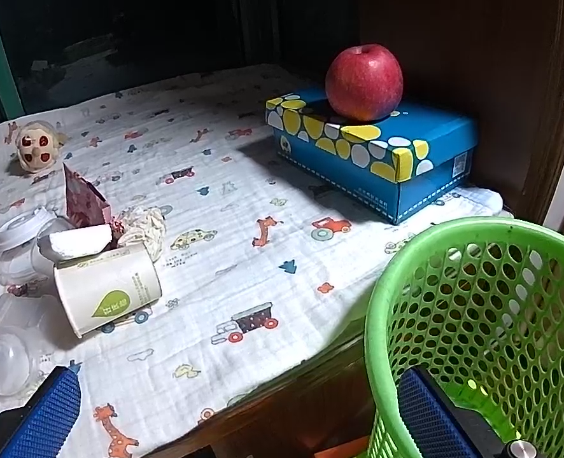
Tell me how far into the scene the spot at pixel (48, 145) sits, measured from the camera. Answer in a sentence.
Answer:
The distance from the camera to the spot at pixel (48, 145) is 0.568 m.
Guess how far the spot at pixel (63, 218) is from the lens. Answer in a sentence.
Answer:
The estimated depth of the spot at pixel (63, 218) from the camera is 0.459 m.
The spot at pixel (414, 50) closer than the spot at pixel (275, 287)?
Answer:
No.
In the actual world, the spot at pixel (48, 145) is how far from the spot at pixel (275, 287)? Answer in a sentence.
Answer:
A string stretched from the spot at pixel (48, 145) to the spot at pixel (275, 287) would measure 0.489 m.
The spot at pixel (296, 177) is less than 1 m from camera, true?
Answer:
Yes.
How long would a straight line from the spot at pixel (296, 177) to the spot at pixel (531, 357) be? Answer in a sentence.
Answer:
The Euclidean distance from the spot at pixel (296, 177) to the spot at pixel (531, 357) measures 0.357 m.
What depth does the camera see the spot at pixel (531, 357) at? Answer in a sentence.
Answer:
Measured from the camera, the spot at pixel (531, 357) is 0.348 m away.
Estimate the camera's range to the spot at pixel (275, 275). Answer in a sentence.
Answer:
From where the picture was taken, the spot at pixel (275, 275) is about 0.353 m away.
